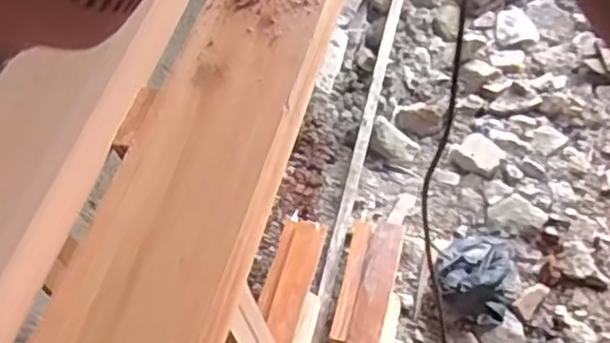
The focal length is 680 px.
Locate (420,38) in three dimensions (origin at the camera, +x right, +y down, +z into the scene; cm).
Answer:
(30.0, -34.5, 176.0)

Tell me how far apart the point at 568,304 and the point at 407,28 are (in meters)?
0.80

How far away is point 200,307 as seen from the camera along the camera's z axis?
41.9 cm

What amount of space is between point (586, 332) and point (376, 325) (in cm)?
44.4

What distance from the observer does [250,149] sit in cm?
49.3

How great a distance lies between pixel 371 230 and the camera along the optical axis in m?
1.39

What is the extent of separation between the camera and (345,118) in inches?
63.90

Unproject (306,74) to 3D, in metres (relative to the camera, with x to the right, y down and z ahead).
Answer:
(0.001, -0.078, 0.543)

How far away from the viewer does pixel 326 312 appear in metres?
1.32

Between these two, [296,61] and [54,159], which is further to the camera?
[296,61]

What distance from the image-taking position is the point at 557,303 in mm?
1372

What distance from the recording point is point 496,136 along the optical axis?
159.3 centimetres

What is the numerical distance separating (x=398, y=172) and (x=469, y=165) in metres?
0.16

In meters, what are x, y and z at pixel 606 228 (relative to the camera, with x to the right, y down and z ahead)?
(0.655, 0.124, 1.469)

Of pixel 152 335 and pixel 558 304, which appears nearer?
pixel 152 335

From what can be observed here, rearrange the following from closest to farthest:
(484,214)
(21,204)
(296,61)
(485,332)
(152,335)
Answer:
(152,335) → (21,204) → (296,61) → (485,332) → (484,214)

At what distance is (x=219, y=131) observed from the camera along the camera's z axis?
0.51 m

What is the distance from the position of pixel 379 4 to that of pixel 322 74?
0.925 ft

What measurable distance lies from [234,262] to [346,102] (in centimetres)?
123.4

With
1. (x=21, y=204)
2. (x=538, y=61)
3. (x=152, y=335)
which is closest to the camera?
(x=152, y=335)

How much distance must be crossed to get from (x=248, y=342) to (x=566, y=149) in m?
1.04

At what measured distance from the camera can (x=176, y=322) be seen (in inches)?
16.22

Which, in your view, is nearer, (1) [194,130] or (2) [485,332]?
(1) [194,130]
